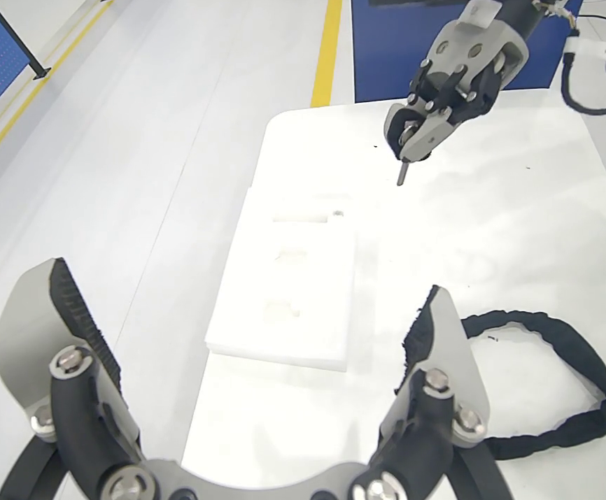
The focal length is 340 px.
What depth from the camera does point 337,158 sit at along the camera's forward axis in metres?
0.687

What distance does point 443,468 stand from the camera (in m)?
0.073

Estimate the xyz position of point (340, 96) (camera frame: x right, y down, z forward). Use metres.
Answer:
(0.191, -0.797, 1.810)

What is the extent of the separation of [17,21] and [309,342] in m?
3.789

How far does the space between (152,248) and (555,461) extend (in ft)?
4.740

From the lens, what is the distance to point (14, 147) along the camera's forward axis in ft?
7.033

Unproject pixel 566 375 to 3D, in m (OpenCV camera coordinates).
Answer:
(0.314, 0.149, 0.417)

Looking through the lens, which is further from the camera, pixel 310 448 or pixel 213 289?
pixel 213 289

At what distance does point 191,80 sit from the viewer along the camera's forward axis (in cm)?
215.6

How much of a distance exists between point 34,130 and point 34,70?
35.89 inches

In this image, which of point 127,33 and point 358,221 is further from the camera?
point 127,33

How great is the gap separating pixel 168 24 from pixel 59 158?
1.569 metres

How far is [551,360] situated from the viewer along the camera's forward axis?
0.429 m

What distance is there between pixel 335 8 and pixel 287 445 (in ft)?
8.851

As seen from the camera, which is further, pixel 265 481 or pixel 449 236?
pixel 449 236

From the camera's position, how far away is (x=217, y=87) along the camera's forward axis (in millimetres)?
2051

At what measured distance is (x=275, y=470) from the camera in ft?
1.257

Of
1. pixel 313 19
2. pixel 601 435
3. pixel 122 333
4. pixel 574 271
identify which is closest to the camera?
pixel 601 435

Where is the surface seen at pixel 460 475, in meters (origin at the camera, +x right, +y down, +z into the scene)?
(0.038, 0.054, 0.081)

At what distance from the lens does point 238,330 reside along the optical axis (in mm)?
462

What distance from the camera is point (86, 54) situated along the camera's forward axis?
2.765m

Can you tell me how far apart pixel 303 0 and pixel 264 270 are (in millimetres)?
2699

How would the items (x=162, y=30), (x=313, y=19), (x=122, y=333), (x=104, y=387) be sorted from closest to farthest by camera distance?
(x=104, y=387) < (x=122, y=333) < (x=313, y=19) < (x=162, y=30)
